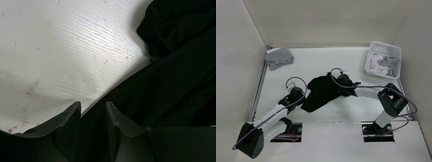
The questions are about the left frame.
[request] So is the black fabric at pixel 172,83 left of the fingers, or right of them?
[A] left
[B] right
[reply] B
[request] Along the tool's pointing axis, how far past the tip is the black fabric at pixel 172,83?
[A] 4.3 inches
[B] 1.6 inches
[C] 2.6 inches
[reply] B
